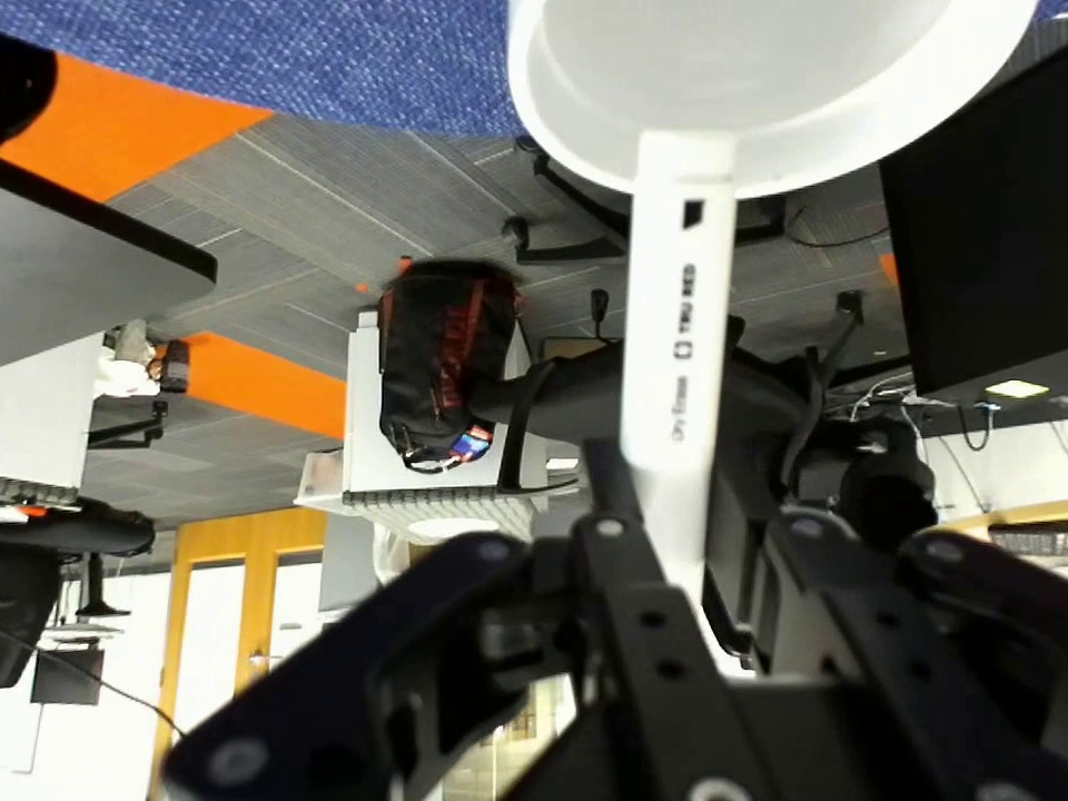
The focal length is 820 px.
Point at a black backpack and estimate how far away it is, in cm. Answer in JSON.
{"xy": [451, 298], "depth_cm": 215.2}
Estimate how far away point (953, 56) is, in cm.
14.7
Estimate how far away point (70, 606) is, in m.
4.750
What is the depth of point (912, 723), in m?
0.078
